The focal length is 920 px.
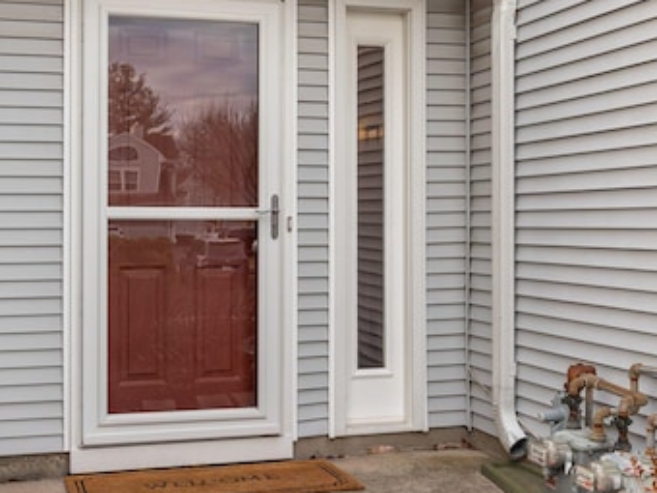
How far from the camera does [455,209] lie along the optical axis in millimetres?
4454

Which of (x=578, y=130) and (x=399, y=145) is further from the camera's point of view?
(x=399, y=145)

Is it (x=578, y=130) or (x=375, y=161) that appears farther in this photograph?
(x=375, y=161)

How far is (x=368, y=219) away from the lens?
14.4ft

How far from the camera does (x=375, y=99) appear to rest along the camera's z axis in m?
4.39

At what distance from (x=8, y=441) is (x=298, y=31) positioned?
2181mm

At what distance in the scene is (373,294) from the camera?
4.41 metres

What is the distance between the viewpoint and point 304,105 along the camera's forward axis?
419 cm

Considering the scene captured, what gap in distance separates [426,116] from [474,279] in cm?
80

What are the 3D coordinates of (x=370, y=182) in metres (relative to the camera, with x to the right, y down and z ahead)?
(0.19, -0.30, 4.38)

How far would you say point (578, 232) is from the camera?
3673 mm

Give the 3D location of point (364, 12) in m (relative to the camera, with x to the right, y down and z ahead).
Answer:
(0.17, -1.10, 4.35)

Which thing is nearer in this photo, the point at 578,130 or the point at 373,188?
the point at 578,130

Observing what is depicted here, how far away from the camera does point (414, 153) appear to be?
4.37m

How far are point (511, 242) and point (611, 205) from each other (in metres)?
0.65

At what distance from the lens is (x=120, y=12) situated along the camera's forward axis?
3916 mm

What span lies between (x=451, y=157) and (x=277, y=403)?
1.42m

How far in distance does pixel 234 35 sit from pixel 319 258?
3.53 ft

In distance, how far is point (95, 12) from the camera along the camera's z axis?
3.87 m

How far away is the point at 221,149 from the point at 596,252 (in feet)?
5.39

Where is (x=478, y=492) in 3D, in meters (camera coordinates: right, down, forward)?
(0.60, 0.98, 3.76)
